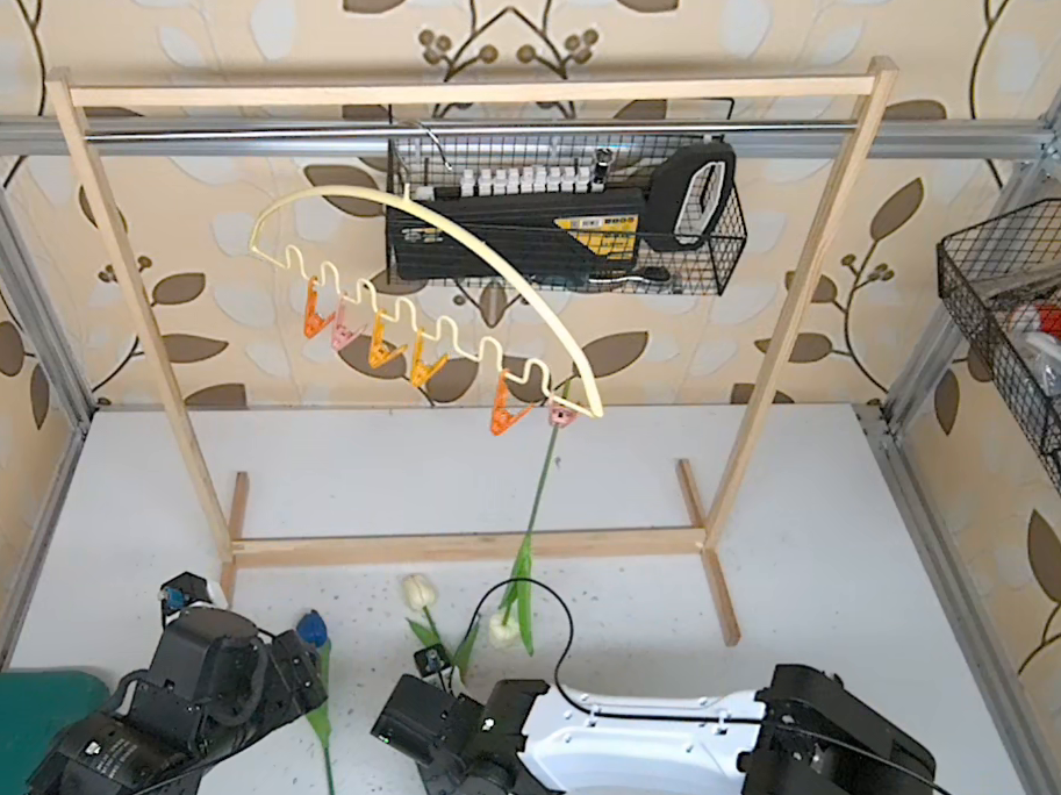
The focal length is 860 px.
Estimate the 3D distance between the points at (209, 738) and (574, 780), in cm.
25.8
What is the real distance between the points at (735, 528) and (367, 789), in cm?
56.6
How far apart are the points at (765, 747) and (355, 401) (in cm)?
86.7
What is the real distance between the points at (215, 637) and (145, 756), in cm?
8.4
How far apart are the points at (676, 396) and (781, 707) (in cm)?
79.8
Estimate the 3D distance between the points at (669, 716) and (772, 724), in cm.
6.2
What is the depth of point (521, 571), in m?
0.866
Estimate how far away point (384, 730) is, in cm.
70.7
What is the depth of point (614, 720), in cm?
57.9
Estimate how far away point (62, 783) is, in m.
0.518
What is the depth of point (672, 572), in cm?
105.9
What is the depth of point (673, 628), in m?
1.011
